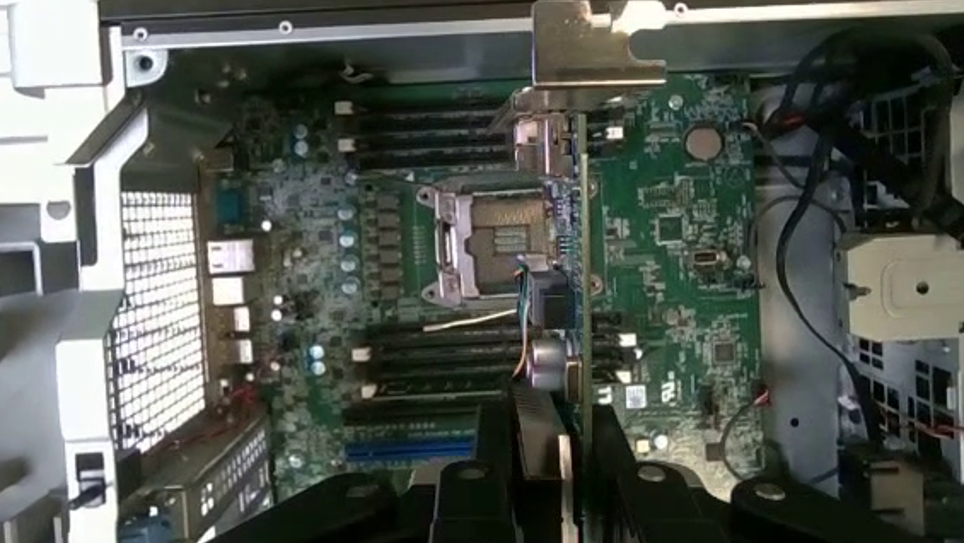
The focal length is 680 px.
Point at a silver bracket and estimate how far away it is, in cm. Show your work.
Pixel: (913, 287)
Endpoints: (930, 236), (930, 337)
Apparent span = 337 − 236 = 101 px
Real span ≈ 4.7 cm
Depth = focal length × real span / apparent span = 680 × 4.7 / 101 = 31.6 cm
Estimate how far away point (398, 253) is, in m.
0.378
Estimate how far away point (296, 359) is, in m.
0.382
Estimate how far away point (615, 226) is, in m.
0.386
